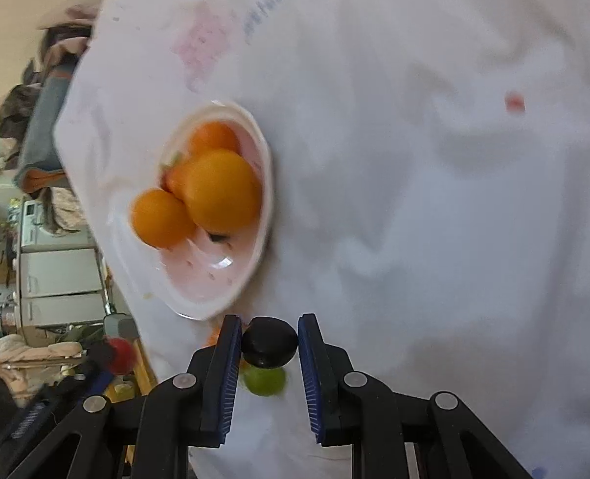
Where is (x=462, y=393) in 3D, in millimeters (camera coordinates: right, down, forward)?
(78, 69, 110)

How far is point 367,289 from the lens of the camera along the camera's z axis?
163 millimetres

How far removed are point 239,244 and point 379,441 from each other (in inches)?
8.17

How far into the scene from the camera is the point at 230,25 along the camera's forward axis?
0.836ft

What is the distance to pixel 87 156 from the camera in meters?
0.436

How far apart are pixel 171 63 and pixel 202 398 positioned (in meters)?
0.414

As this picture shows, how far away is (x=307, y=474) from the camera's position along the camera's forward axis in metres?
0.169

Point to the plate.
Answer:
[213, 298]

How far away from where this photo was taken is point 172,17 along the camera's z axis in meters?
0.345

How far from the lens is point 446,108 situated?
130 millimetres

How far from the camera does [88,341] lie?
1794 millimetres

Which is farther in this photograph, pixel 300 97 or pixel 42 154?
pixel 42 154

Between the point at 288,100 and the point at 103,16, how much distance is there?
2.814 ft

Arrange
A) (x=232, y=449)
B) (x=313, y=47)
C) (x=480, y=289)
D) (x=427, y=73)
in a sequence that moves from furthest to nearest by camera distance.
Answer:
(x=232, y=449) > (x=313, y=47) > (x=427, y=73) > (x=480, y=289)

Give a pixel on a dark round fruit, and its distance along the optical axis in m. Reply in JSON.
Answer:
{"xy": [269, 346], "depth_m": 0.120}

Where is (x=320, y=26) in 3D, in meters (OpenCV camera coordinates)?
(0.021, -0.150, 0.174)

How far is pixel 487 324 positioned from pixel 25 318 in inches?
105.43

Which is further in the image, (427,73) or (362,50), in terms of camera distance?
(362,50)

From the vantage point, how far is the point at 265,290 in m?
0.220

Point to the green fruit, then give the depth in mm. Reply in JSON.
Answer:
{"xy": [264, 381], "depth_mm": 197}
